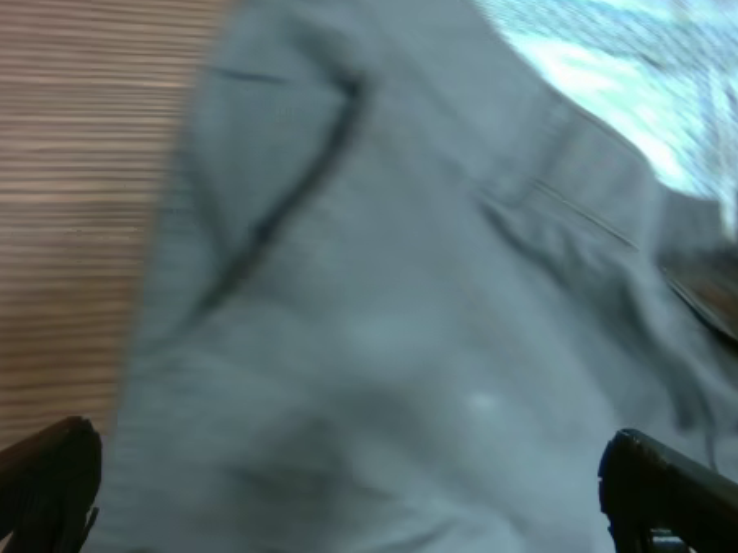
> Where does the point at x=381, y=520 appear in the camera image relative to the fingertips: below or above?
Below
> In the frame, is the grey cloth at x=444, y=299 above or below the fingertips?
Above
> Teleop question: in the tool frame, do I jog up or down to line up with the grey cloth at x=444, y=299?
Down
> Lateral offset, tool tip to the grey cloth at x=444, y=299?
Right by 3.6 centimeters
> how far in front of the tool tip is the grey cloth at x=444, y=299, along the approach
~11.2 centimeters
